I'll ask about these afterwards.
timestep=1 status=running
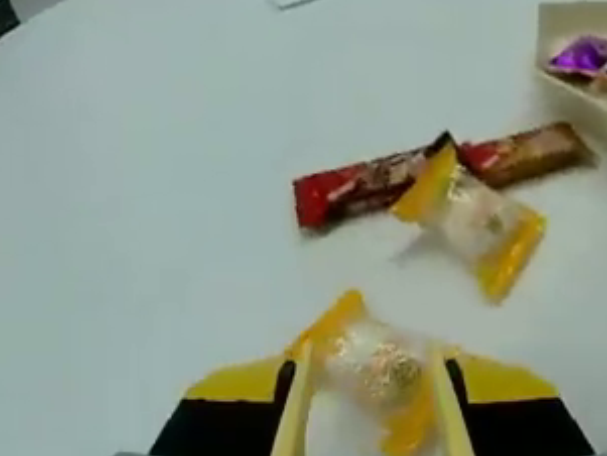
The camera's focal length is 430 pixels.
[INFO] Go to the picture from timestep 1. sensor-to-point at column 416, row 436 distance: 138 mm
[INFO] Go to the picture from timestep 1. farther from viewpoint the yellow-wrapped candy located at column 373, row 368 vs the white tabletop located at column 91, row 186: the white tabletop
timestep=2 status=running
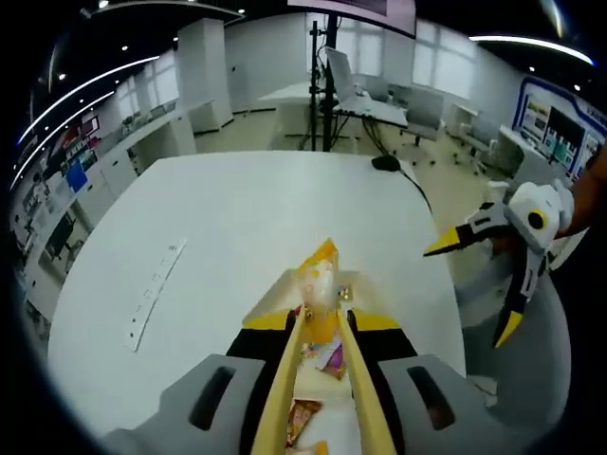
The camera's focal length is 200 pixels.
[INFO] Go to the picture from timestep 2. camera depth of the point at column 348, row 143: 2520 mm
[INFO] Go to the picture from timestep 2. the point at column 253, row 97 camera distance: 3650 mm
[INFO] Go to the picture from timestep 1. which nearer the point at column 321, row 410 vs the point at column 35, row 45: the point at column 321, row 410
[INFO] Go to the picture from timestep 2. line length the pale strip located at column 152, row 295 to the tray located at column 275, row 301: 279 mm
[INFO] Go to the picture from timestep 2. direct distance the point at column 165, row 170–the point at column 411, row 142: 3128 mm
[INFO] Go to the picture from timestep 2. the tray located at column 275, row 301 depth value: 290 mm
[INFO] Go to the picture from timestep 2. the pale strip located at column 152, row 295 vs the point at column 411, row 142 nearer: the pale strip located at column 152, row 295
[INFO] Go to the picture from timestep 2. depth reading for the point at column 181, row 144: 2205 mm
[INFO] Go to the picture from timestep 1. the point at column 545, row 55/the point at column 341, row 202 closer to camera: the point at column 341, row 202
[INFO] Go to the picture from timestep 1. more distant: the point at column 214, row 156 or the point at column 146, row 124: the point at column 146, row 124
